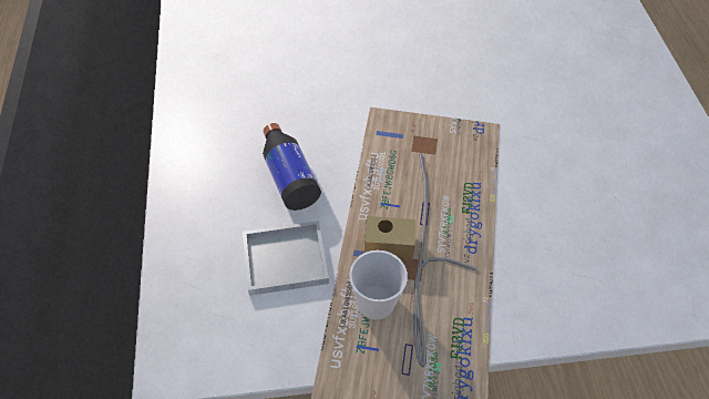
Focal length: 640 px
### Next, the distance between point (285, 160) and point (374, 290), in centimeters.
25 cm.

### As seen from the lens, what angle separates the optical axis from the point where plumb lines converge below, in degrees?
35 degrees.

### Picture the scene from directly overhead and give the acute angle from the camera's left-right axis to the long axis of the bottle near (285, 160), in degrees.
67 degrees.

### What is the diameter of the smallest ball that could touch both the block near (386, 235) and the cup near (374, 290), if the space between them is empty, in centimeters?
4 cm.

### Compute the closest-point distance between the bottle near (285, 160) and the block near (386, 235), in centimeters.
9 cm.

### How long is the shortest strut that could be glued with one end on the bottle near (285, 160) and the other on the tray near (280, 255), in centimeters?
3 cm.

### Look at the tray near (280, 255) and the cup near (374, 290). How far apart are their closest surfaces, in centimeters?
5 cm.

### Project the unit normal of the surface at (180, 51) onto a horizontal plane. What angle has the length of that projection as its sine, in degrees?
0 degrees.

